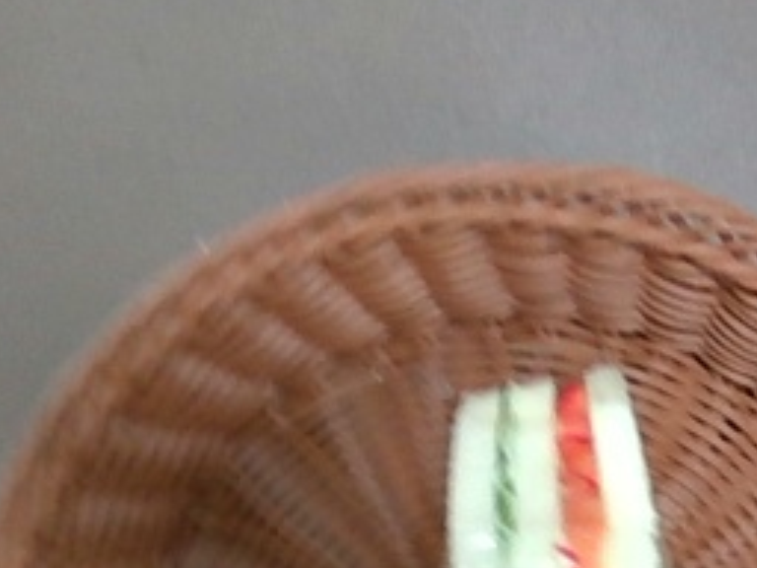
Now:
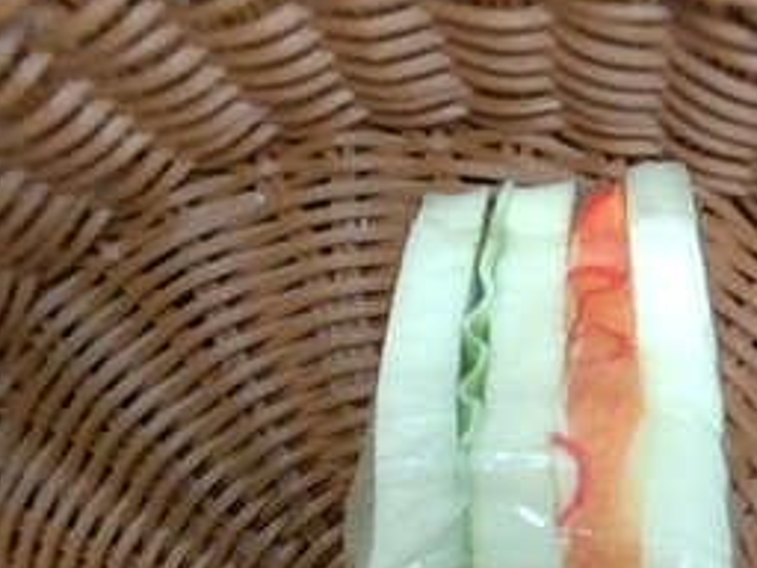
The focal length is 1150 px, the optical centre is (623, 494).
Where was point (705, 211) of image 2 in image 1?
[673, 364]
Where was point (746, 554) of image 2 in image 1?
out of view
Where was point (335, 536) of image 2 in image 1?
out of view
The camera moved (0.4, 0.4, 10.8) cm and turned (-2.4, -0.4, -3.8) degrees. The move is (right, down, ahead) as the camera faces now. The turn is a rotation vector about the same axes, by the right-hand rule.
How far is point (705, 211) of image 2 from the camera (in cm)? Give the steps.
In image 1: (673, 364)
Lens distortion: small
Corrected for the turn = (673, 364) rotated by (2.4, 0.4, 3.8) degrees = (692, 319)
Parallax in y = 319 − 211 = 108 px
Pixels from centre = 319 − 494 = -175 px
Depth = (focal length × move down − pixels from centre × move ahead) ÷ parallax = (1150 × 0.4 − (-175) × 10.8) ÷ 108 = (460 − (-1890)) ÷ 108 = 2350 ÷ 108 = 21.8 cm
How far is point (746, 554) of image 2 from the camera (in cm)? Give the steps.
In image 1: out of view, so can't triangulate
Depth ≈ 23.0 cm
